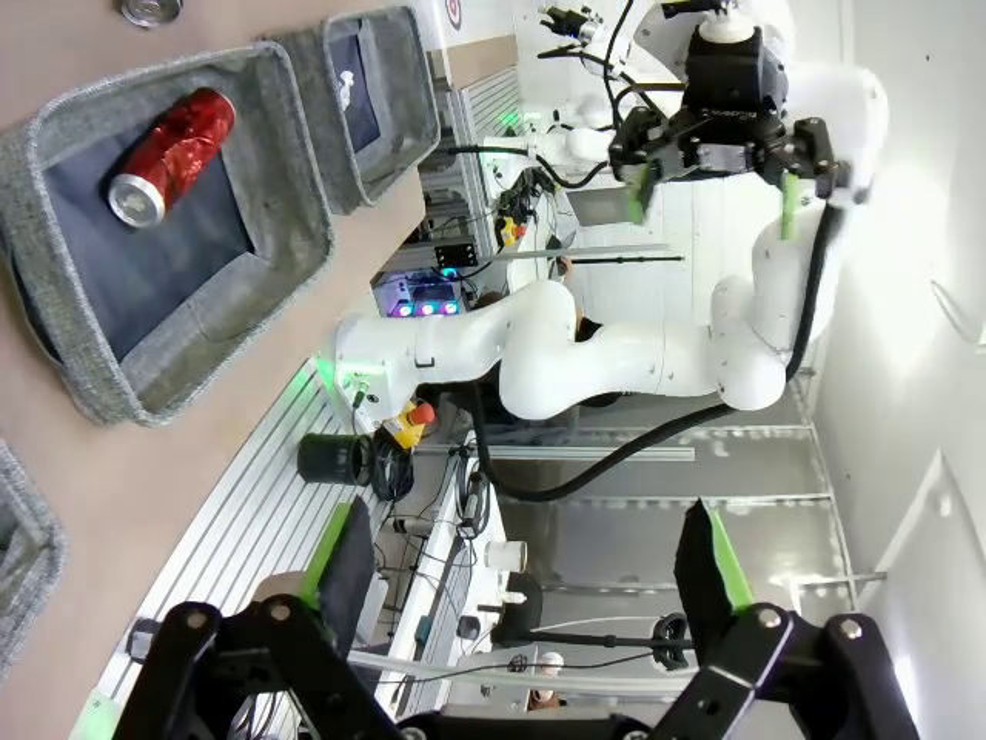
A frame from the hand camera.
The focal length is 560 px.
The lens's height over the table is 14.4 inches.
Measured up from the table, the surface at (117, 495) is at 0.0 inches.
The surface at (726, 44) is 17.3 inches above the table.
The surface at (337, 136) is 3.1 inches above the table.
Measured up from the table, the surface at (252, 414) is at 0.0 inches.
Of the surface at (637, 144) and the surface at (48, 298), the surface at (48, 298) is lower.
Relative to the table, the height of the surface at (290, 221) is 1.6 inches.
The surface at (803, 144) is 18.9 inches above the table.
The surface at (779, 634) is 15.6 inches above the table.
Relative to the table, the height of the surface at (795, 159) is 18.5 inches.
